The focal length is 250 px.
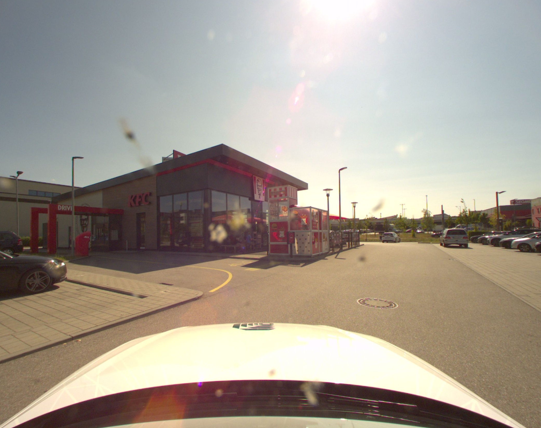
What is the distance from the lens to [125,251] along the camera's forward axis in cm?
1907

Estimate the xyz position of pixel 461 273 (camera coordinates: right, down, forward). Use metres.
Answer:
(6.75, 2.08, 9.43)

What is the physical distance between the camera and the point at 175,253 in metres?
15.7

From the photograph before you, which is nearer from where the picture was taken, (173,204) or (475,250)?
(173,204)

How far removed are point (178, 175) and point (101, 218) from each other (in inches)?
335

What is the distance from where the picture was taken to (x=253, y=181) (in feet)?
67.7

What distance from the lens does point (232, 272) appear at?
29.1 ft

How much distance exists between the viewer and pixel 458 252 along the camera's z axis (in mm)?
18199

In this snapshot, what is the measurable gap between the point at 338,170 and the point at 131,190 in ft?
54.0

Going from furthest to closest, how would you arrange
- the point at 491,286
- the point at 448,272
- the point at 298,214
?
the point at 298,214
the point at 448,272
the point at 491,286

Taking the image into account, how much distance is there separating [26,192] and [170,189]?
33996mm

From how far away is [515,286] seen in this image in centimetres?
734

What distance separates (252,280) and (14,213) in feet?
135

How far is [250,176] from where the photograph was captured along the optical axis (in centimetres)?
2038

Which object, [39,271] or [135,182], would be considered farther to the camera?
[135,182]

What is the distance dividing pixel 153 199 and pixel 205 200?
513 centimetres

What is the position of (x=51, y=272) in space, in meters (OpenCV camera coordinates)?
(-5.82, 1.52, 6.11)

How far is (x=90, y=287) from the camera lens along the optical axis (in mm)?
6474

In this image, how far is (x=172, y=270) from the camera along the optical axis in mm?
9200

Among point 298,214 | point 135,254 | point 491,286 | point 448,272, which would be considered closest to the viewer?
point 491,286

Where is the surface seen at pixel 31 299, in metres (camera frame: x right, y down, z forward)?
(-5.46, 1.91, 5.19)

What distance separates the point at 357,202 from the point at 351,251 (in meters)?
9.10

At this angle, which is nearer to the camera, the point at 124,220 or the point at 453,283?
the point at 453,283
